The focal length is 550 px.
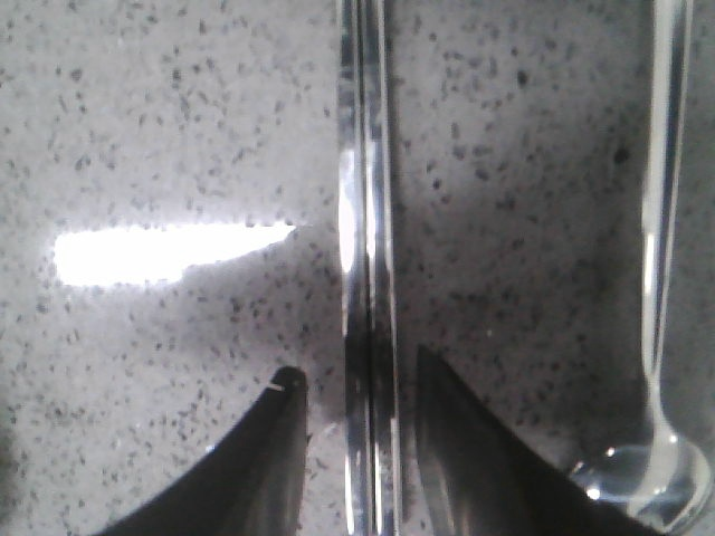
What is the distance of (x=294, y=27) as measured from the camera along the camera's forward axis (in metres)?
0.116

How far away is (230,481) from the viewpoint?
7.3 cm

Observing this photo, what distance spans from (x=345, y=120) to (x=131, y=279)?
63 millimetres

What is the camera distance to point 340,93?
0.389 ft

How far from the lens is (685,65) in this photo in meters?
0.115

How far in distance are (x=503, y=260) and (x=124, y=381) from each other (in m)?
0.096

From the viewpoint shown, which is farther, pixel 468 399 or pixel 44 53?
pixel 44 53

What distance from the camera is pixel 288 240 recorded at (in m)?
0.127

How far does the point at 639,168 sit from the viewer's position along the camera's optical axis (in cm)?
12.0

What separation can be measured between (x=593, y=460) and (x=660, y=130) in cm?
8.0

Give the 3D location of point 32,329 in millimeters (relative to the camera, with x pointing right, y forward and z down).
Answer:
(-78, 134, 18)

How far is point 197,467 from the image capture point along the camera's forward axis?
77 mm

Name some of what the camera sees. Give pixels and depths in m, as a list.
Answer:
- spoon [657, 335]: 0.129 m

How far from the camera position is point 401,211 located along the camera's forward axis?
12.4 centimetres

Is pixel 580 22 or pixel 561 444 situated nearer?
pixel 580 22

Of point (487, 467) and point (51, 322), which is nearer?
point (487, 467)

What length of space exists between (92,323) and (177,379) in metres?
0.024

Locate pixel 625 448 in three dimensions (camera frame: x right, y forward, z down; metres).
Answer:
(0.067, 0.136, 0.047)
